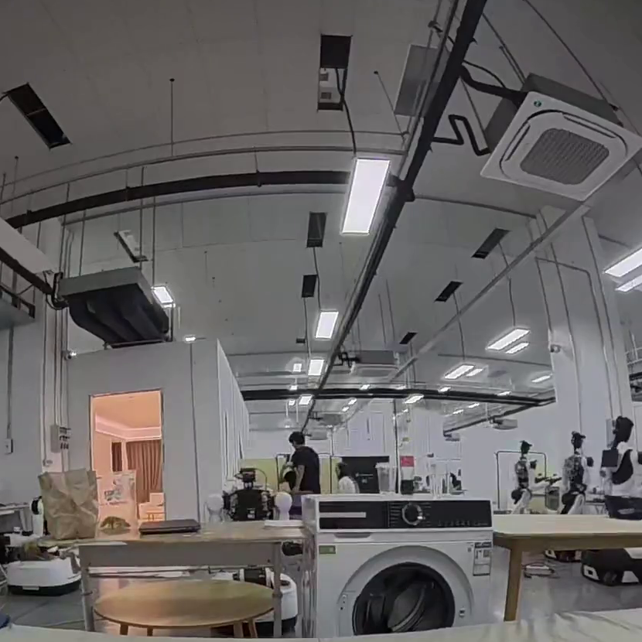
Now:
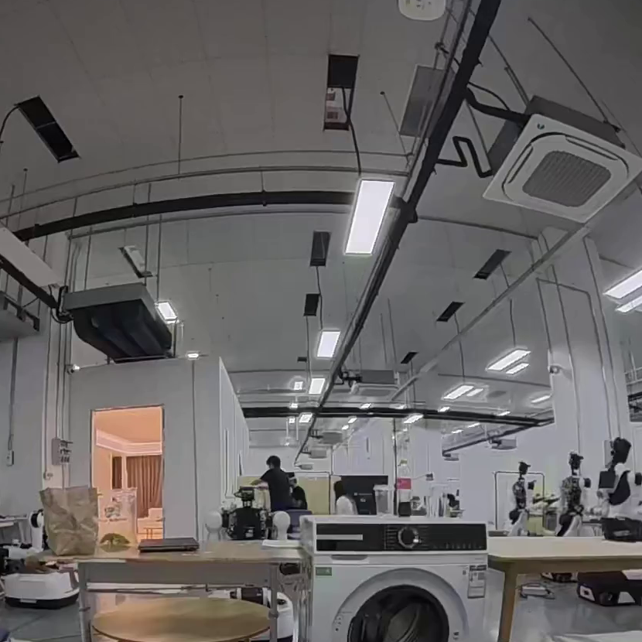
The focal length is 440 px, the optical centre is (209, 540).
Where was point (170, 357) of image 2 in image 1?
[168, 341]
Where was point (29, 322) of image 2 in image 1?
[25, 310]
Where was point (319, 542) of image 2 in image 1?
[321, 521]
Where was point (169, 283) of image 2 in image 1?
[164, 267]
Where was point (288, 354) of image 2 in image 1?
[287, 336]
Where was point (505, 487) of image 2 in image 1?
[507, 467]
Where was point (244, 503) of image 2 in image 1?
[245, 484]
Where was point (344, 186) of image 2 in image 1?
[340, 165]
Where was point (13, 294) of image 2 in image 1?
[7, 282]
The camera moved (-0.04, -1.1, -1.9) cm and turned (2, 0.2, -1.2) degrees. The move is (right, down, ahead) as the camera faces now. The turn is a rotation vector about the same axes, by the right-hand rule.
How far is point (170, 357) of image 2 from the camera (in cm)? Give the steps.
Match in image 1: (168, 341)
Lens distortion: too large to triangulate
Depth by eye ≈ 632.4 cm
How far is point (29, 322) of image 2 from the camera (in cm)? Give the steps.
Match in image 1: (25, 310)
Lens distortion: too large to triangulate
Depth by eye ≈ 530.7 cm
